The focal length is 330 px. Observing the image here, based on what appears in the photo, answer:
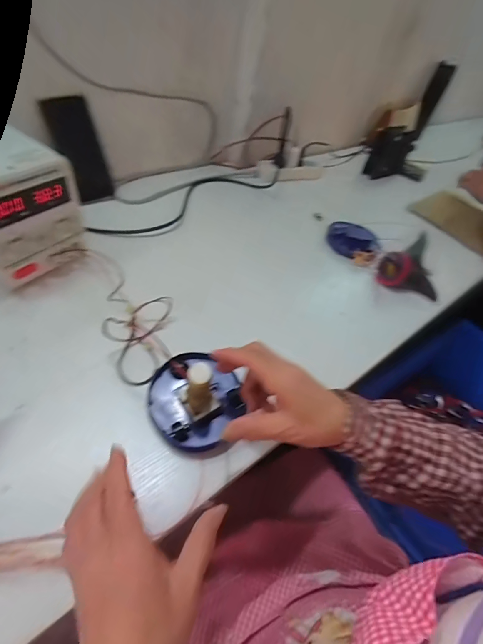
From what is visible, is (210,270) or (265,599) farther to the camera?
(210,270)

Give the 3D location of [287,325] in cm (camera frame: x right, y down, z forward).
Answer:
(9.0, 0.7, 63.6)

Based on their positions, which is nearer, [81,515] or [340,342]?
[81,515]

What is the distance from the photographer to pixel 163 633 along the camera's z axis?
20.4 centimetres

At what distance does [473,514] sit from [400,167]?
0.90 m

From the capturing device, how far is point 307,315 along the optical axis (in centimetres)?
62.1

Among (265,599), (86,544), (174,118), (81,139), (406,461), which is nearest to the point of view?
(86,544)

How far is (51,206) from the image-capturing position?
0.42 meters

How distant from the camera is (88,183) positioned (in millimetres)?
598

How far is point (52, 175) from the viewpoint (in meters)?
0.40

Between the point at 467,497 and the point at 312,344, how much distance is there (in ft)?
1.20

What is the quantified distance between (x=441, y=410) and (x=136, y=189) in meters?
0.86

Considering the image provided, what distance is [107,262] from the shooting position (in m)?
0.49

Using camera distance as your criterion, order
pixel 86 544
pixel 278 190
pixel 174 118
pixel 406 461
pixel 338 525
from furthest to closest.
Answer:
pixel 278 190 → pixel 174 118 → pixel 338 525 → pixel 406 461 → pixel 86 544

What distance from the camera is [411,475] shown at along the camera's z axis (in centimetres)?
30.6

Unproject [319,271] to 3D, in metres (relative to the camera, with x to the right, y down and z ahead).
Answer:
(0.147, -0.096, 0.611)

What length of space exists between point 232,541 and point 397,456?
0.30 m

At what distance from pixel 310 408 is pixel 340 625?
0.20 metres

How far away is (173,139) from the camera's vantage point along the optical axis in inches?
27.10

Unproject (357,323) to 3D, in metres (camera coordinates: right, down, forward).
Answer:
(0.219, 0.001, 0.613)

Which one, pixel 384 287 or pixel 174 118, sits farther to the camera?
pixel 174 118

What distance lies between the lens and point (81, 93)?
1.680 feet

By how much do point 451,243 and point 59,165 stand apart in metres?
0.74
